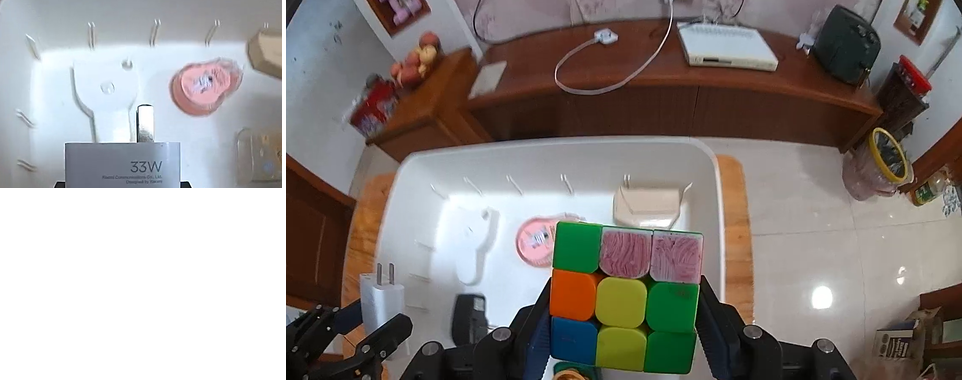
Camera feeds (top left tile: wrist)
The direct distance between the beige block at 275,54 and the pink round tape dispenser at 204,89 works out to 9.3 centimetres.
The breadth of the pink round tape dispenser at 204,89 is about 4.5 centimetres.
